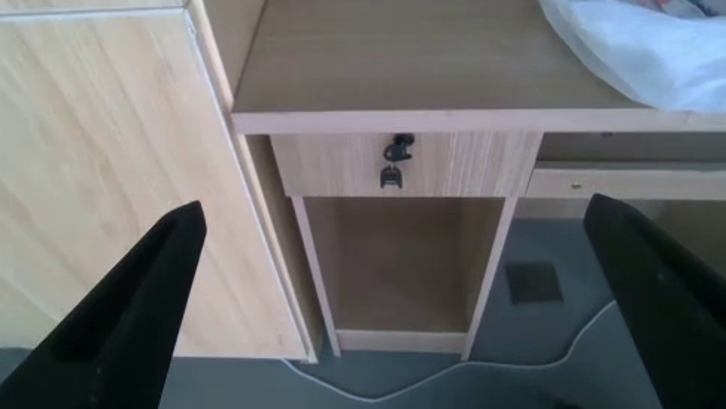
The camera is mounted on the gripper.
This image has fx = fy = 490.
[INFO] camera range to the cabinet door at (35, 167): 55 cm
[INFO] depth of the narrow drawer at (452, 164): 57 cm
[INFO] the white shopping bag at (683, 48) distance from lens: 48 cm
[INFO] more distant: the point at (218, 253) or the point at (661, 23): The point at (218, 253)
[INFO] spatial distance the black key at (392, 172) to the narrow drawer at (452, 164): 7 cm
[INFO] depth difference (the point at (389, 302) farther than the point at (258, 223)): 38 cm
